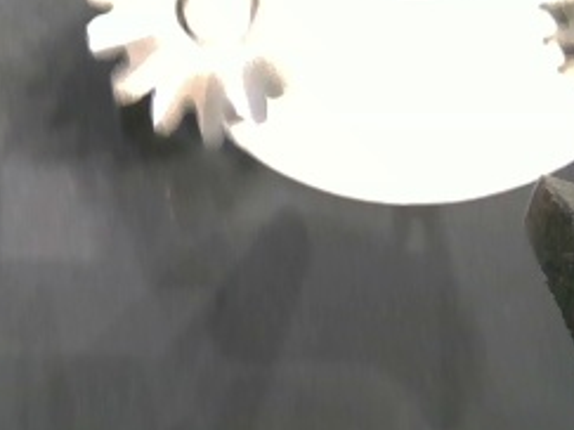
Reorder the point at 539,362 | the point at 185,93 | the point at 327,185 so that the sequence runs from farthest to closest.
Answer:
the point at 539,362
the point at 327,185
the point at 185,93

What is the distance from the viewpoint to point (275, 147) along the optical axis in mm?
181

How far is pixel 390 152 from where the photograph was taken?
7.27 inches

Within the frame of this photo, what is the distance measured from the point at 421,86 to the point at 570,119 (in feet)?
0.115

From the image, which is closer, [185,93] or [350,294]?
[185,93]

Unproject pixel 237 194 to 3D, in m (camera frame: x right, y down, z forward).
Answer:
(-0.013, -0.005, 0.187)

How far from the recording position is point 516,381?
8.05 inches

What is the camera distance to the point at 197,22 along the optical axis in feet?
0.533

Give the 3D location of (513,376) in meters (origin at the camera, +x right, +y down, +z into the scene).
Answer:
(0.056, 0.041, 0.204)

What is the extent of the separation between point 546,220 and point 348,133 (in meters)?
0.064

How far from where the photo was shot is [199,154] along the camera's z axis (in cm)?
18.4

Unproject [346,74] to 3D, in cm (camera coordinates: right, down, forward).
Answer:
(1.3, -3.2, 18.0)

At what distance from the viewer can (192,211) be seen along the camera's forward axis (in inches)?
7.34

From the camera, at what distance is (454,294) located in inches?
7.82

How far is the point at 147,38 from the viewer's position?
0.525 ft

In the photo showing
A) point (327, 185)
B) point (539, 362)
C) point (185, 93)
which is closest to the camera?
point (185, 93)

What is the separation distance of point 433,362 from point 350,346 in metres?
0.021

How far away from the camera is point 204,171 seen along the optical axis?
0.607ft

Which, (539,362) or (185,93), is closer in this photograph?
(185,93)

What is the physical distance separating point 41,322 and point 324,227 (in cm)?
7.4

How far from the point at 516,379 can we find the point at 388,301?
1.54 inches

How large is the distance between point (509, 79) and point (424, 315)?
0.060 m
